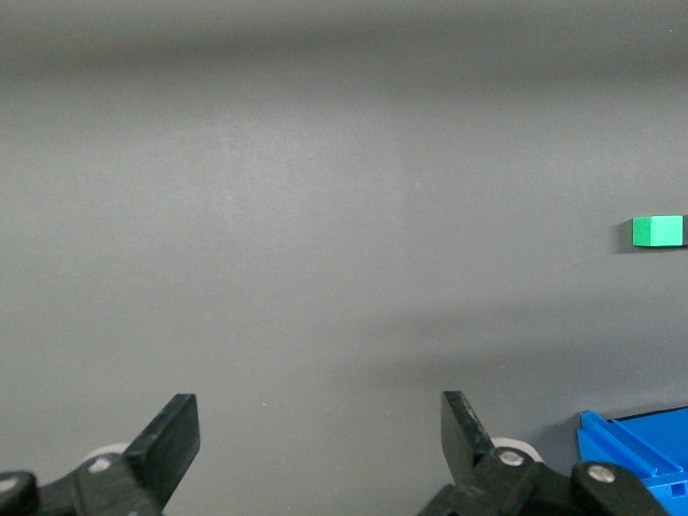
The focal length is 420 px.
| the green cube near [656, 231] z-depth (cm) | 50.5 |
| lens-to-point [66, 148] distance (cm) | 51.5 |
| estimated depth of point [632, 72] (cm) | 51.3 |
